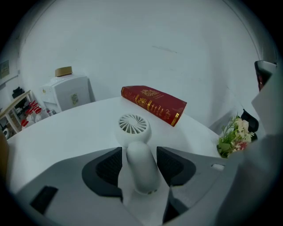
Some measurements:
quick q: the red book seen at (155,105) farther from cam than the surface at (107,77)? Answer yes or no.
no
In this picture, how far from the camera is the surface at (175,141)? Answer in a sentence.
Measured from the camera, the surface at (175,141) is 17.1 centimetres away.
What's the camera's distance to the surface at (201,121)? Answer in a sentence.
Along the camera's viewing axis, the surface at (201,121) is 62.6 centimetres out.
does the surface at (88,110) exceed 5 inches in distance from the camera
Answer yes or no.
yes
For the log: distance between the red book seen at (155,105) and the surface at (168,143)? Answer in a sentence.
The real-world distance between the red book seen at (155,105) and the surface at (168,143) is approximately 12.8 centimetres.
